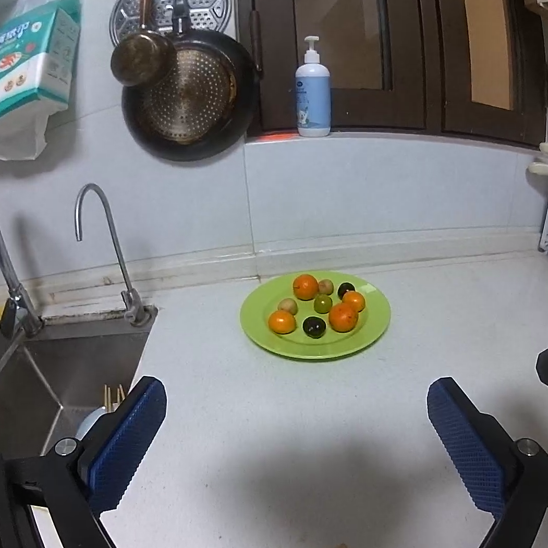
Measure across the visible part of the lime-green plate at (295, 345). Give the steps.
Real size ≈ 21.6 cm
Edges: (240, 315), (390, 315)
Apparent size = 390 - 240 = 150 px
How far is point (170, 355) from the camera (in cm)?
41.7
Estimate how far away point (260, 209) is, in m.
0.55
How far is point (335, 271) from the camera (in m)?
0.60
